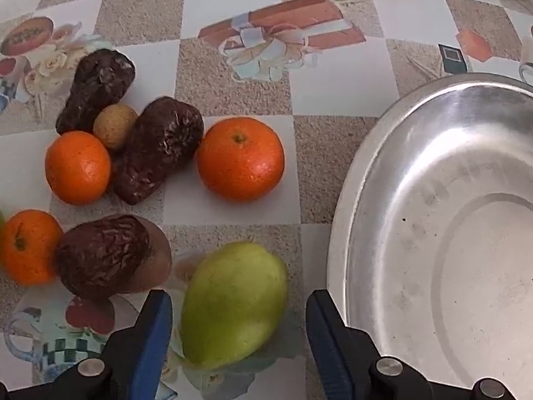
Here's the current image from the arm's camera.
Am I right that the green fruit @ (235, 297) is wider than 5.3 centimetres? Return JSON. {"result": false}
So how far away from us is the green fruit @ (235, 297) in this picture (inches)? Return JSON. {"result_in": 4.9}
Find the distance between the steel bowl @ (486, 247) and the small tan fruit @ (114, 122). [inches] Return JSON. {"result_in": 8.0}
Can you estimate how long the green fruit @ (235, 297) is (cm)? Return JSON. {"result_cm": 5.2}
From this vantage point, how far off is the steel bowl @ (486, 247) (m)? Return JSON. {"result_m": 0.158}
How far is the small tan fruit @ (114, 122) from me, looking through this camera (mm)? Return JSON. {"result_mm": 167}
